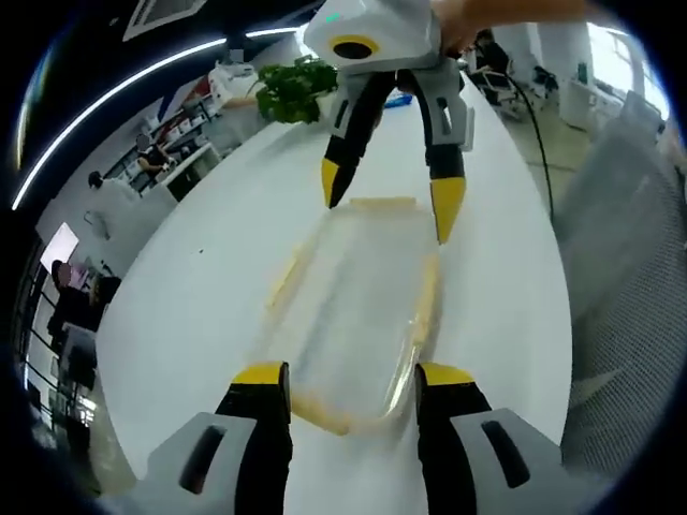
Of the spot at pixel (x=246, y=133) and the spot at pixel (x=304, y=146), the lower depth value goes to the spot at pixel (x=304, y=146).
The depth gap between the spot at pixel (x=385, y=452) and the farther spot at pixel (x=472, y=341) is 1.5in.
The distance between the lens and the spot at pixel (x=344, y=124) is 6.5in.
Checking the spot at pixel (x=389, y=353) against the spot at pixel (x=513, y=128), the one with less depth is the spot at pixel (x=389, y=353).
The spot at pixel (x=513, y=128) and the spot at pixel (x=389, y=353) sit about 121.4in from each other.
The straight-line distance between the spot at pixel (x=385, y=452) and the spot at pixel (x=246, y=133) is 65.2in.
